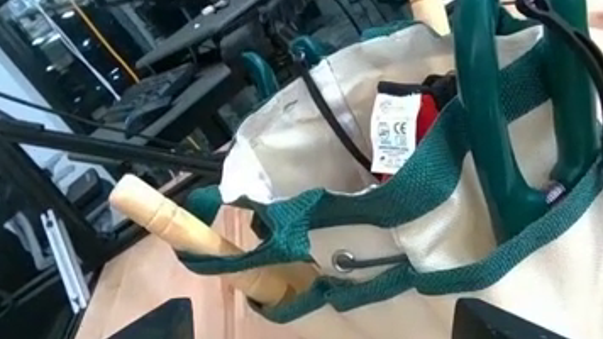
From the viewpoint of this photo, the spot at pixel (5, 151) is 709 mm away.
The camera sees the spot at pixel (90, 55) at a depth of 3354 mm.
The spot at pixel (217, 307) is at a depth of 480 mm.
